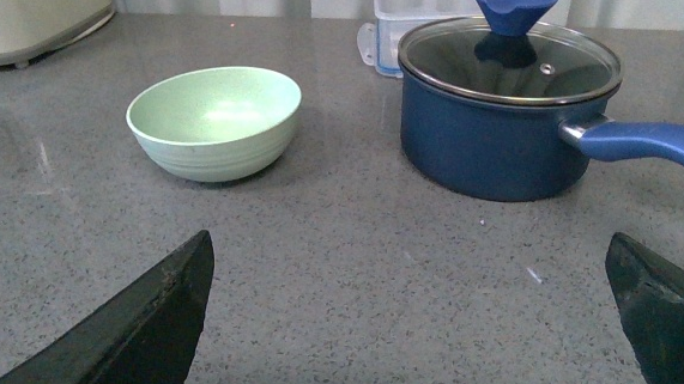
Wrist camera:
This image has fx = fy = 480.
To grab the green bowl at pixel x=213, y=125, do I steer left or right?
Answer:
left
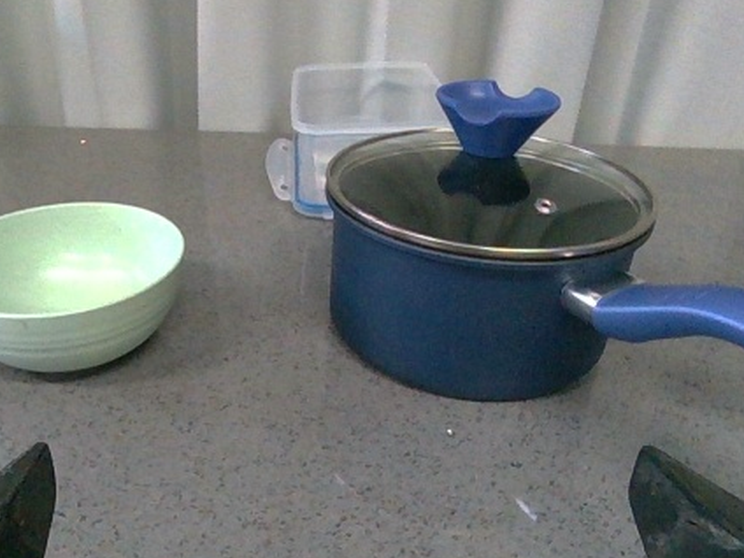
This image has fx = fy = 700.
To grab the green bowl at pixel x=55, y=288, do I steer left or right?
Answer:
left
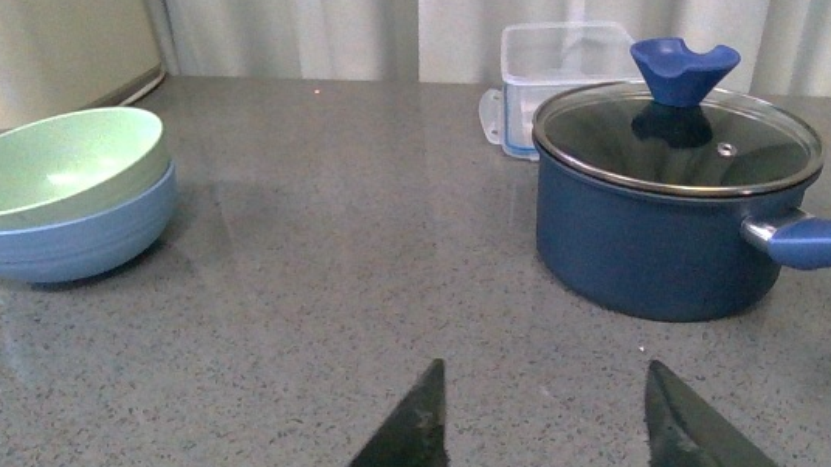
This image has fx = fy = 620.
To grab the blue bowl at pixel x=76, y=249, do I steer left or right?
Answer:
left
